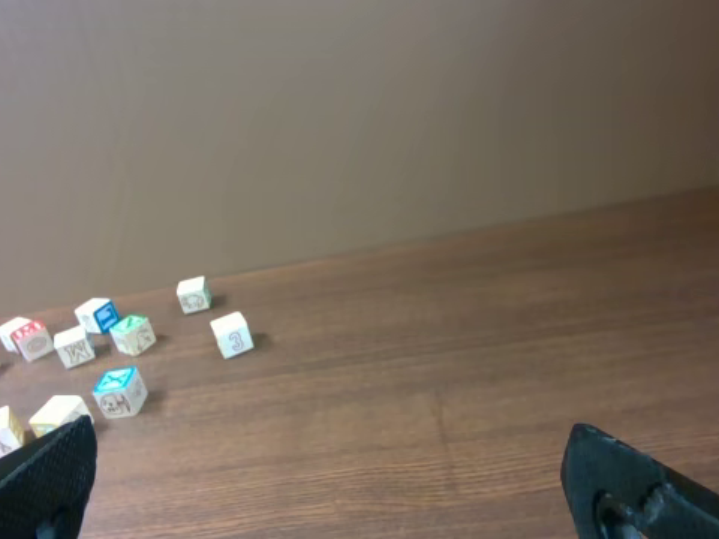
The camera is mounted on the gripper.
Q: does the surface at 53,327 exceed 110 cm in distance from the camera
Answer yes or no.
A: No
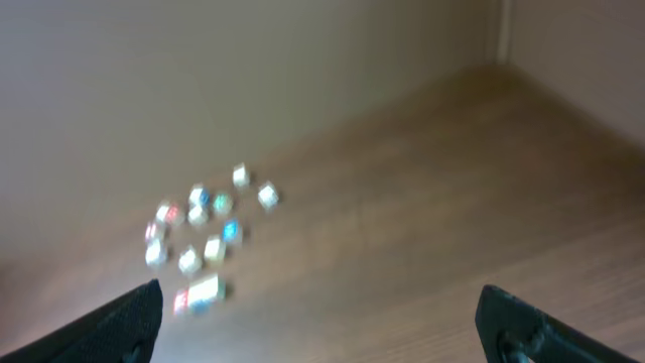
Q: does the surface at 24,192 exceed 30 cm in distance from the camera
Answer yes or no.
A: Yes
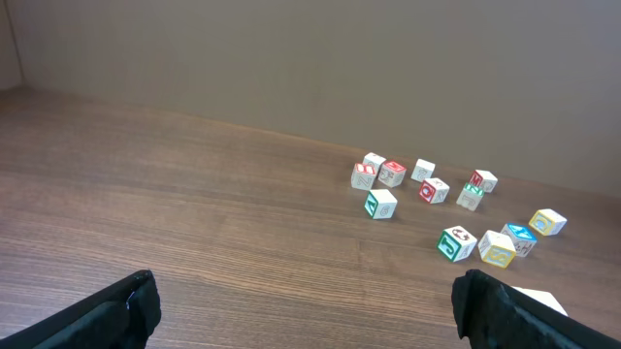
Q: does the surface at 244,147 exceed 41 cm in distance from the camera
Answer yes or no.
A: Yes
